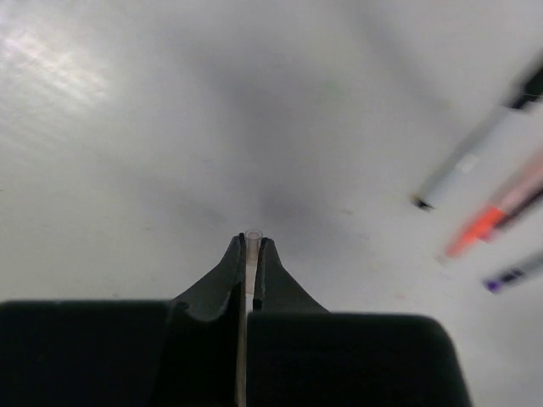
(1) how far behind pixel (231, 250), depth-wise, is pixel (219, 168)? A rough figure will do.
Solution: Looks like 0.04 m.
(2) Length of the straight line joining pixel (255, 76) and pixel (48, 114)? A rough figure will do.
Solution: Looks like 0.09 m.
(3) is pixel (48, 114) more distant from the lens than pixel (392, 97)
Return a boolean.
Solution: False
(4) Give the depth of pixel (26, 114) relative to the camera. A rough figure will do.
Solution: Maybe 0.13 m.
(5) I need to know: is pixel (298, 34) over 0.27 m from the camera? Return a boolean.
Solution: False
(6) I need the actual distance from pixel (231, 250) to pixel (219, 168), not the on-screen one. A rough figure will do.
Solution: Close to 0.05 m.
